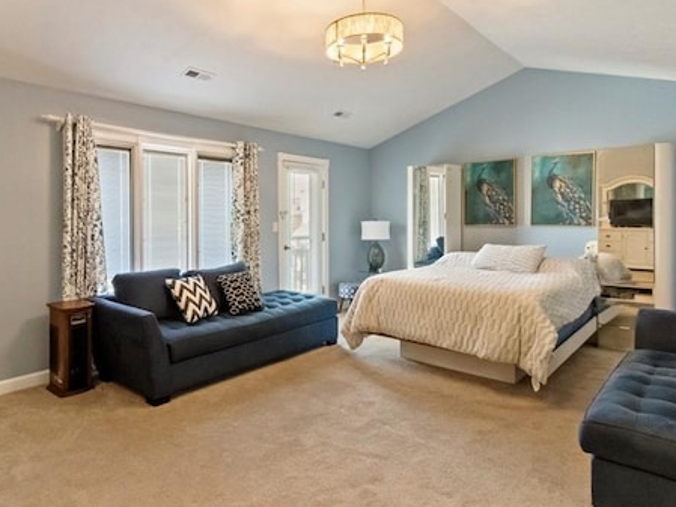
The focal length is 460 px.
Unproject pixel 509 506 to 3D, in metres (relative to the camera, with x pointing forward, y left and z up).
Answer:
(2.20, -0.75, -1.13)

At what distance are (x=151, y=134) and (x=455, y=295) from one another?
3043mm

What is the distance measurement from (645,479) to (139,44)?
3.76 meters

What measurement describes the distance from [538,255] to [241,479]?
12.7 ft

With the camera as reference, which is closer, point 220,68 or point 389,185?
point 220,68

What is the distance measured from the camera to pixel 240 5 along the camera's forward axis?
3060mm

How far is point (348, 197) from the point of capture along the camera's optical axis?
6735mm

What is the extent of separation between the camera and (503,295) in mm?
3633

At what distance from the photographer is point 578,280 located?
14.7ft

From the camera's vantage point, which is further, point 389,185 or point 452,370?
point 389,185

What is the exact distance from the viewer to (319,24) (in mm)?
3533

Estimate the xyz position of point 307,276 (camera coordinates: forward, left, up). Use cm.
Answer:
(622, 43, -30)

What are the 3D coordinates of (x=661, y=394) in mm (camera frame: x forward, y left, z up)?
(2349, -1480, -652)

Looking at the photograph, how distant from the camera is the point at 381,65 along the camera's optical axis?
14.8 ft

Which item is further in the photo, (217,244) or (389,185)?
(389,185)

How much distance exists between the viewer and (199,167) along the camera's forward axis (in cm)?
463

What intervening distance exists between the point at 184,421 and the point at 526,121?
203 inches

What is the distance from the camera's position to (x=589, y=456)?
8.92ft

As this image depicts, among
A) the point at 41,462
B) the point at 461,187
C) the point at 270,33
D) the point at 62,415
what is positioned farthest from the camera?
the point at 461,187

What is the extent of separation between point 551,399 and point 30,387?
3864 millimetres

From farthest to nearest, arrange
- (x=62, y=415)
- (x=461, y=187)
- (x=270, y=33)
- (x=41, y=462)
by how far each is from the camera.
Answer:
1. (x=461, y=187)
2. (x=270, y=33)
3. (x=62, y=415)
4. (x=41, y=462)

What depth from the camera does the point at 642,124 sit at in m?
5.22

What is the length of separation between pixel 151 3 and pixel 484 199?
461 centimetres
